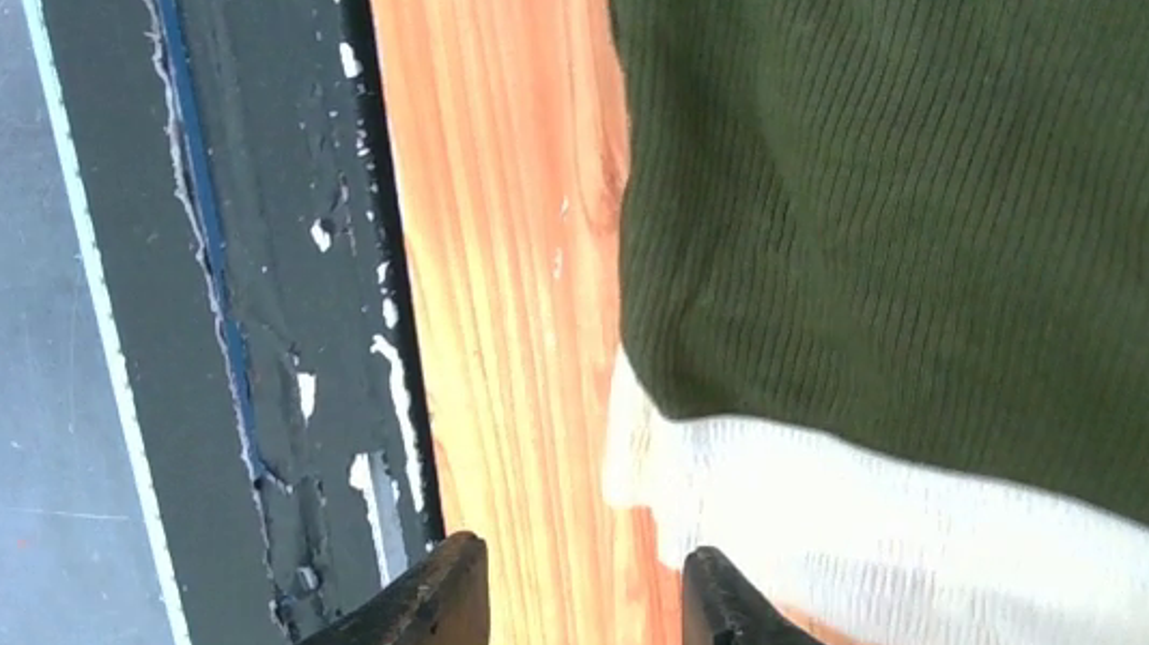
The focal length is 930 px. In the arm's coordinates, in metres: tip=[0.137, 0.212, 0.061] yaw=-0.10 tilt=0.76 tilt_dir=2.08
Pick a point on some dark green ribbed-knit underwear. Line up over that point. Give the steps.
Dark green ribbed-knit underwear: pixel (1081, 211)
Going straight down, the gripper lands at: (679, 496)
Offset right in the image ≈ 0.065 m
Offset up in the image ≈ 0.055 m
Image right, in the arm's axes = (cos(yaw), sin(yaw)) = (cos(-0.10), sin(-0.10)) = (0.995, -0.100)
Image up, in the arm's axes = (-sin(yaw), cos(yaw)) = (0.100, 0.995)
Move = offset right × image right + offset up × image up = 0.065 × (0.995, -0.100) + 0.055 × (0.100, 0.995) = (0.070, 0.048) m
Target = tip + move = (0.137, 0.212) + (0.070, 0.048) = (0.207, 0.260) m
Length of the move = √(0.070² + 0.048²) = 0.085 m
Lined up before the move (within 0.02 m)? 0.085 ≥ 0.02, so no
